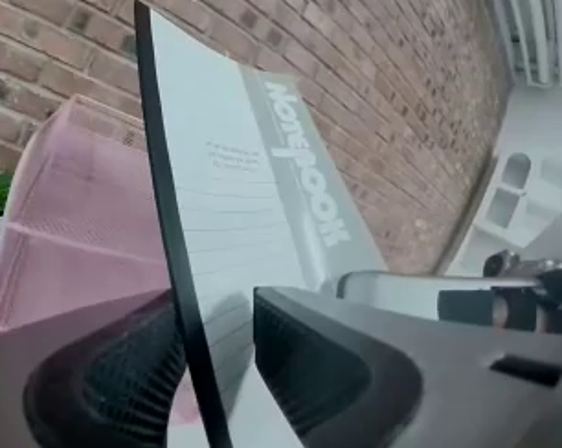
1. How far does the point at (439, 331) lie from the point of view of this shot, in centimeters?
Along the camera's viewing axis, the point at (439, 331) is 7.1 cm out.
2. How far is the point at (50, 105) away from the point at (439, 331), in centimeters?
The point at (50, 105) and the point at (439, 331) sit about 55.8 cm from each other.
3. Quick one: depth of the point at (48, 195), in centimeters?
The z-distance from the camera to the point at (48, 195) is 12.8 cm.
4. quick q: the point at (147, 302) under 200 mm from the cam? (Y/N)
Y
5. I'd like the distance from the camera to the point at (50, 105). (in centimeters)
The estimated depth of the point at (50, 105) from the camera is 34.1 cm.
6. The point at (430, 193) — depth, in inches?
The point at (430, 193) has a depth from the camera of 57.5 in.
